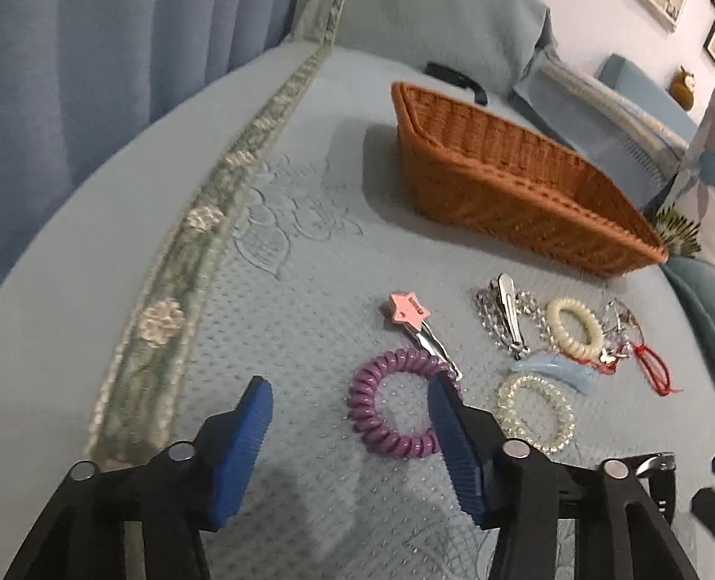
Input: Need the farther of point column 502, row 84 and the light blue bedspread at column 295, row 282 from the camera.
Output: point column 502, row 84
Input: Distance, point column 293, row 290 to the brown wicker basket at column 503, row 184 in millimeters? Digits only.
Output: 143
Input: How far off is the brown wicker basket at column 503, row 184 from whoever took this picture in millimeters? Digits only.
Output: 203
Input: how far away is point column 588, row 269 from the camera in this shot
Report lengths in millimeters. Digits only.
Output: 286
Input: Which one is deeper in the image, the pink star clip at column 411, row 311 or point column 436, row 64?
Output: point column 436, row 64
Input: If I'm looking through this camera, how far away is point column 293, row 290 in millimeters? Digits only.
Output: 188
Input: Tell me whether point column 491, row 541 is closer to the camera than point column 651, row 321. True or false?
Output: True.
